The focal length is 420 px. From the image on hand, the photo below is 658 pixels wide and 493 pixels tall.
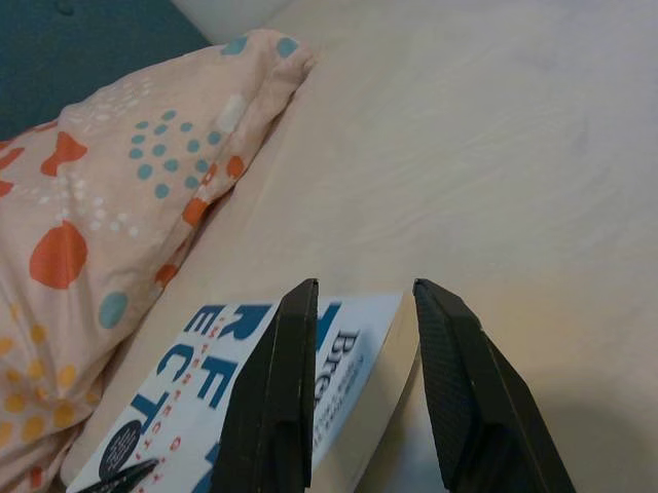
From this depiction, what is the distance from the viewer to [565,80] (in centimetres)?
20.1

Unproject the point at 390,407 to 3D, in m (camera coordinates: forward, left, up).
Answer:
(0.150, -0.022, -0.060)

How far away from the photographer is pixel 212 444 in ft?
0.665

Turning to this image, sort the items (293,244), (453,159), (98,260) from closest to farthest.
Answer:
(453,159)
(293,244)
(98,260)

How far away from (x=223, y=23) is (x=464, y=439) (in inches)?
37.93

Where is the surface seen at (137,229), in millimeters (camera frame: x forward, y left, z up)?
(381, 176, 11)

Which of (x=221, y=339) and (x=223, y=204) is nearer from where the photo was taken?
(x=221, y=339)

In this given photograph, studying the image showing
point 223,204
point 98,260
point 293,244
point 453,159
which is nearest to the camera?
point 453,159

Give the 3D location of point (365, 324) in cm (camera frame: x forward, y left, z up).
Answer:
(18.3, -1.6, -3.6)

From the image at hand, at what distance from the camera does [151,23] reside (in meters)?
0.848

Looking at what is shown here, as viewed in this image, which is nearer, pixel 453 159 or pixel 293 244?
pixel 453 159

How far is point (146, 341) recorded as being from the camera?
1.132 feet

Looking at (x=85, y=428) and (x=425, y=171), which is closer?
(x=425, y=171)

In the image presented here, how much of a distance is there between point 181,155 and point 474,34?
0.290 metres

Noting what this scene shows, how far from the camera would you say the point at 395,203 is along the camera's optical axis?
9.10 inches

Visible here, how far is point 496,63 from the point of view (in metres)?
0.250

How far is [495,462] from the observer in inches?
2.72

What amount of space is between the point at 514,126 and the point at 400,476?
0.547ft

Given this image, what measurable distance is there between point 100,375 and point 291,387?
349mm

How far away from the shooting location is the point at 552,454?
2.49 inches

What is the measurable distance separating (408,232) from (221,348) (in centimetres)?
13.2

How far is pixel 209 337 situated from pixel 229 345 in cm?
3.0

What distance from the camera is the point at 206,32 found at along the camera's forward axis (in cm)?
88.4
